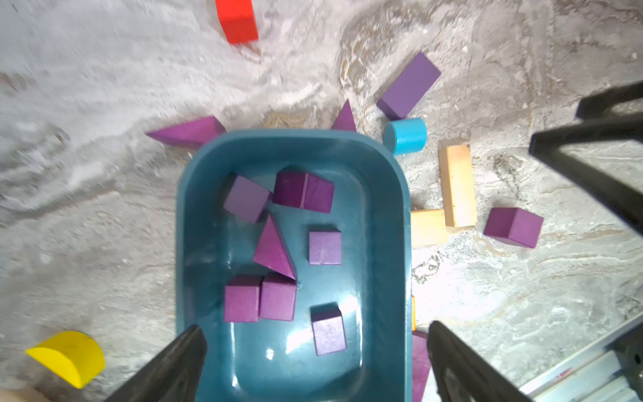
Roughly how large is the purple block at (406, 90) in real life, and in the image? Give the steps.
Real size ~ 6.2 cm
Edge pixels: (386, 115), (430, 62)
Size in the image = sqrt((430 - 386)**2 + (115 - 62)**2) = 69 px
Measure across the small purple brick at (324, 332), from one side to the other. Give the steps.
Real size ~ 2.8 cm
Edge pixels: (313, 334), (344, 329)
Size in the image = sqrt((344 - 313)**2 + (334 - 329)**2) = 31 px
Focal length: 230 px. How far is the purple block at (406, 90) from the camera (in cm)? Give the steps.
Distance from the camera = focal length * real size / size in the image = 230 * 6.2 / 69 = 20.7 cm
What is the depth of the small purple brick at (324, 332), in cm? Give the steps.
Distance from the camera = focal length * real size / size in the image = 230 * 2.8 / 31 = 20.8 cm
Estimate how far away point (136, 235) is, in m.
0.210
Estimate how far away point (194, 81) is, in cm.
21.4
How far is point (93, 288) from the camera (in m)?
0.208
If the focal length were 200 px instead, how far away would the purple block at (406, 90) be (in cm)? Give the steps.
Distance from the camera = focal length * real size / size in the image = 200 * 6.2 / 69 = 18.0 cm
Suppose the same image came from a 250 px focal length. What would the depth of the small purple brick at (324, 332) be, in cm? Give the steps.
Distance from the camera = focal length * real size / size in the image = 250 * 2.8 / 31 = 22.6 cm
